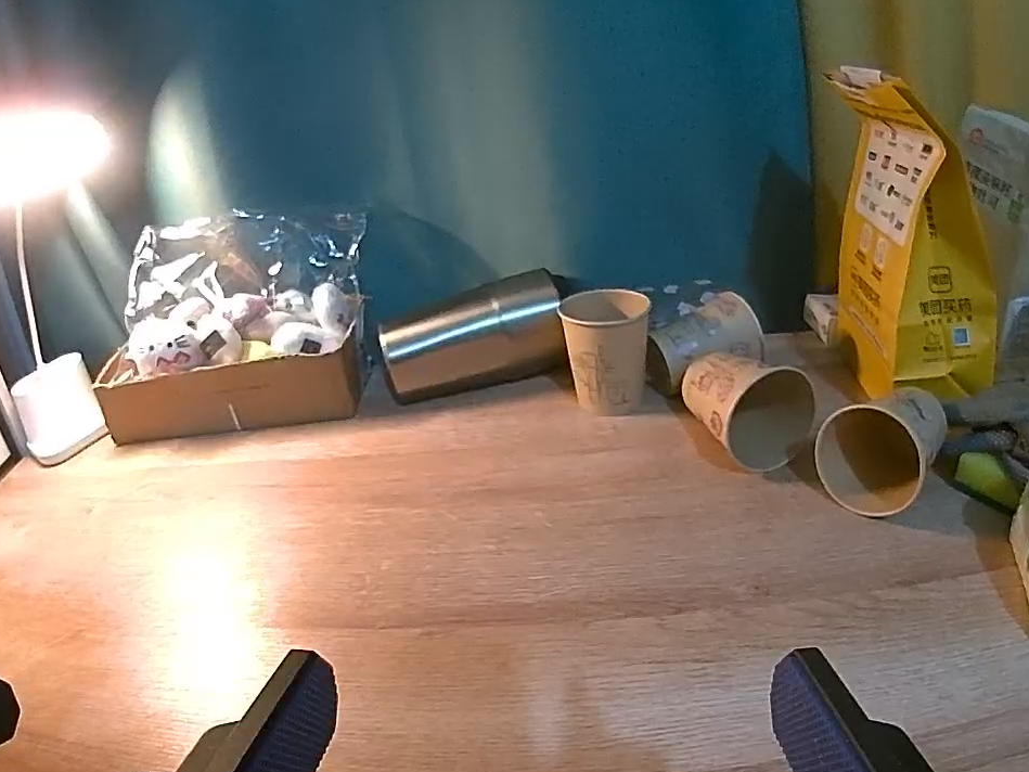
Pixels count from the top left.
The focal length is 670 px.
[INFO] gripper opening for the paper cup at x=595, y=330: 5.8cm
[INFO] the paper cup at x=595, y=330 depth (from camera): 47.5cm
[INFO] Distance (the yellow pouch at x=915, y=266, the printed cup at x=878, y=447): 13.3cm
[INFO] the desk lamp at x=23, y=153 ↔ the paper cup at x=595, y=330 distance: 55.2cm
